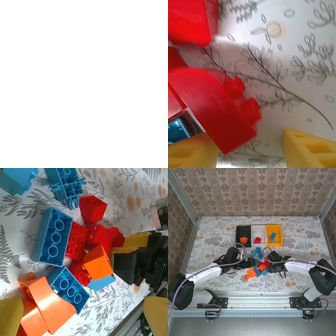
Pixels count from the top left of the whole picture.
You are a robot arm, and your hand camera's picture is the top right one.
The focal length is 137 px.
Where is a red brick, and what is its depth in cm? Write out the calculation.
Location: (213, 105)
Edge pixels: (195, 68), (249, 139)
Size in pixels = √((249 - 195)² + (139 - 68)²) = 89 px
Actual size ≈ 4.0 cm
Distance from the camera = focal length · actual size / size in pixels = 137 · 4.0 / 89 = 6.2 cm
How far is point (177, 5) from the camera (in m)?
0.066
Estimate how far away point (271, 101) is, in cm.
9.3
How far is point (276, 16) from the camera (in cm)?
8.6
